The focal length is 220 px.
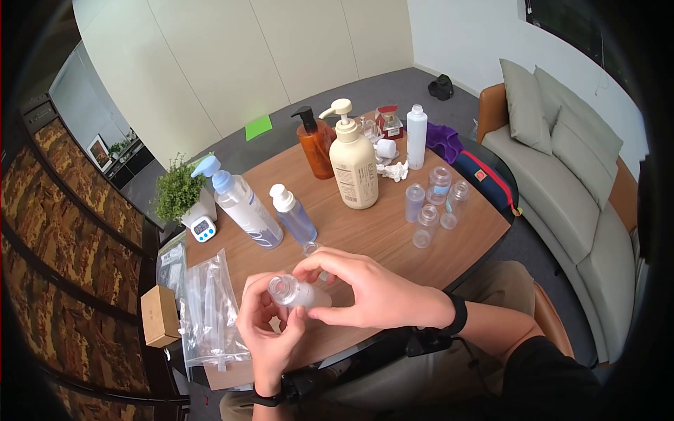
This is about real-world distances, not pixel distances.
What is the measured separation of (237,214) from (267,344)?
0.754 ft

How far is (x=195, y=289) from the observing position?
1.423ft

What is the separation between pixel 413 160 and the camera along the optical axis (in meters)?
0.478

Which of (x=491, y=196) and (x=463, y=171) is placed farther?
(x=463, y=171)

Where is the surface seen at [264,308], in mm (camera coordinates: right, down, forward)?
(-84, 137, 267)

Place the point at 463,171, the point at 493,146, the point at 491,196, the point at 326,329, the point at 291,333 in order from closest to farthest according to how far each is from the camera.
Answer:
the point at 291,333, the point at 326,329, the point at 491,196, the point at 463,171, the point at 493,146

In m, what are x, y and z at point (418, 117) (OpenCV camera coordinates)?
(0.193, -0.192, 0.389)

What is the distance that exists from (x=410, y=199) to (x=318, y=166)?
9.84 inches

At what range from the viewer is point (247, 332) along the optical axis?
21.8cm

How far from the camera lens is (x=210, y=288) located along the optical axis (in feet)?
1.428

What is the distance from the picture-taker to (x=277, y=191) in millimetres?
341

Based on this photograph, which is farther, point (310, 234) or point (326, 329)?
point (310, 234)

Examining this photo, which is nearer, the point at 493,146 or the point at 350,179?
the point at 350,179

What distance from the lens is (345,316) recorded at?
0.217m

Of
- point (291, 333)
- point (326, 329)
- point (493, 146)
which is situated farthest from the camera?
point (493, 146)

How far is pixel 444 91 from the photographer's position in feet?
5.939

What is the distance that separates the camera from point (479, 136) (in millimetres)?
902

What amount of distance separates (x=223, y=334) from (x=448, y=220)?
53.8cm

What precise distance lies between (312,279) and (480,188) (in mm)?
440

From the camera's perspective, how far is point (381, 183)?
1.642 feet

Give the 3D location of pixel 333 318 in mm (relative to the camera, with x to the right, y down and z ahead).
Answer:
(9, 122, 221)

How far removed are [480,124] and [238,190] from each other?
117.4 cm

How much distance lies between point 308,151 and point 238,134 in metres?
2.153
